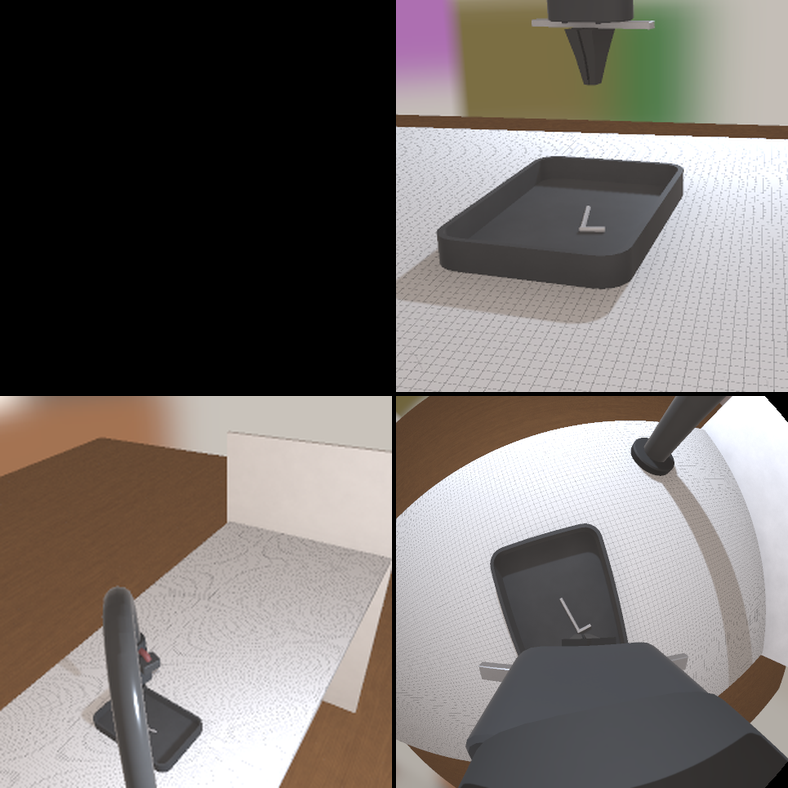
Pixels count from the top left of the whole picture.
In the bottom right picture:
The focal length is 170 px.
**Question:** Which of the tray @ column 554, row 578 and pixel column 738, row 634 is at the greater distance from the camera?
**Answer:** pixel column 738, row 634

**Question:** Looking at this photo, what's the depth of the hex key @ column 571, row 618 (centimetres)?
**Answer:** 25.8

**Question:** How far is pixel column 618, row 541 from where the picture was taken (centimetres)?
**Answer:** 26.6

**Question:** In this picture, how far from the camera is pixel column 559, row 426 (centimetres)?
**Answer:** 106.1

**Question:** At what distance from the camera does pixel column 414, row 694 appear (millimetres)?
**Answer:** 222

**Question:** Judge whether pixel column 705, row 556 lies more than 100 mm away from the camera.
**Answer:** yes

